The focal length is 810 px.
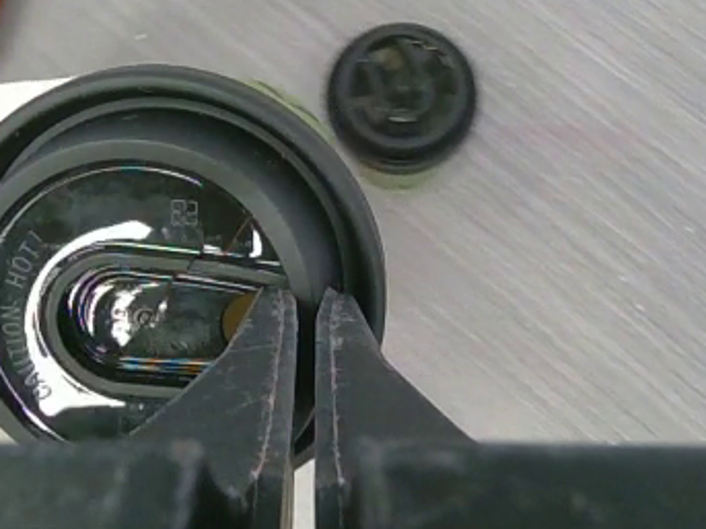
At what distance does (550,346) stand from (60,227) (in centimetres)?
44.4

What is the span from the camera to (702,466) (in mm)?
35

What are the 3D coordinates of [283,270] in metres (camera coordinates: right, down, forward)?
(-0.013, 0.001, 0.145)

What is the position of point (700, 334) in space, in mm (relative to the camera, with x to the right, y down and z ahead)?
(229, 45, 542)

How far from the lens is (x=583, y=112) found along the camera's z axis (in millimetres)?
566

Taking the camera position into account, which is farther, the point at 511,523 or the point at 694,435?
the point at 694,435

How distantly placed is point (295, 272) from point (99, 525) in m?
0.106

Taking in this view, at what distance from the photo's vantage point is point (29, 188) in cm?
13.8

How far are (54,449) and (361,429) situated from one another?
0.050 metres

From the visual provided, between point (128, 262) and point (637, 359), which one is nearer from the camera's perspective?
point (128, 262)

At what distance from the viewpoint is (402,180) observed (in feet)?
1.772

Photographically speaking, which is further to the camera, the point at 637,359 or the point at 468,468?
the point at 637,359

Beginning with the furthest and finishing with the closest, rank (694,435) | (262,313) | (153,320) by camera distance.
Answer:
(694,435) > (153,320) > (262,313)

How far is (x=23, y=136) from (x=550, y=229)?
452 mm

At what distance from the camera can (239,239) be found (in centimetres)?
14.6

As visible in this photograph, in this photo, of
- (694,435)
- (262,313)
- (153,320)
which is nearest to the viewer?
(262,313)

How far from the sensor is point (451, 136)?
17.60 inches

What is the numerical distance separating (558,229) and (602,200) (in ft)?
0.119

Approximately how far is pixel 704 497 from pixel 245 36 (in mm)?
580

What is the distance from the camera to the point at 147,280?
14.6 centimetres

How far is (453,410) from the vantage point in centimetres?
53.8

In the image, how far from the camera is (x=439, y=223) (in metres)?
0.557

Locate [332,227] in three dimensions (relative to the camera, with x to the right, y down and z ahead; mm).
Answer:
(-4, -7, 152)
